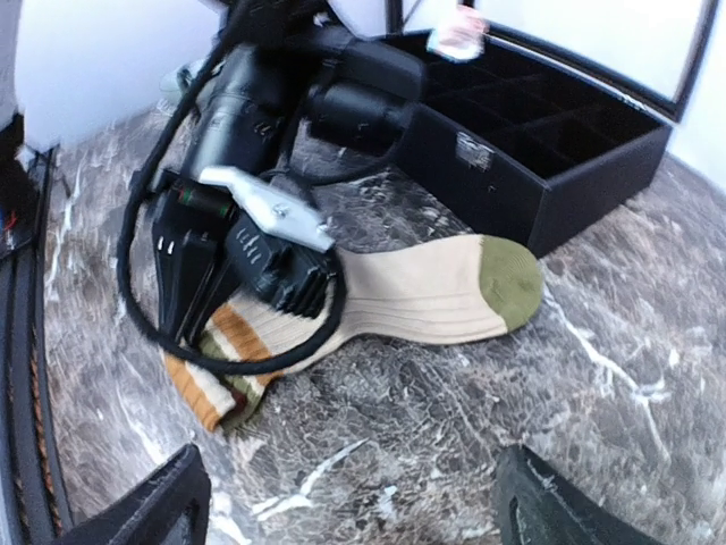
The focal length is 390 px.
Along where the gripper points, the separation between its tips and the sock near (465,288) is 15.2 centimeters.
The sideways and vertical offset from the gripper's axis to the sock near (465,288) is 7.2 centimeters to the right and 2.6 centimeters down.
